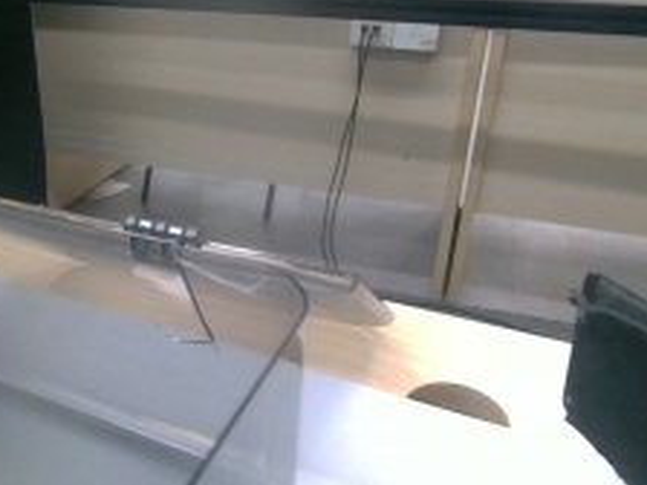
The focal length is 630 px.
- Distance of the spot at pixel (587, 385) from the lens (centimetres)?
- about 9.3 centimetres
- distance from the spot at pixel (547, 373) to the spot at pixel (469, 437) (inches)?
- about 3.7 inches
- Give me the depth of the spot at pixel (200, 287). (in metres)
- about 0.220 metres
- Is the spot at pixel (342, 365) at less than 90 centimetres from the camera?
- yes
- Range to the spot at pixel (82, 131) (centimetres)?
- about 162.7 centimetres
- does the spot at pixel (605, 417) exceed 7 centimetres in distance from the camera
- yes
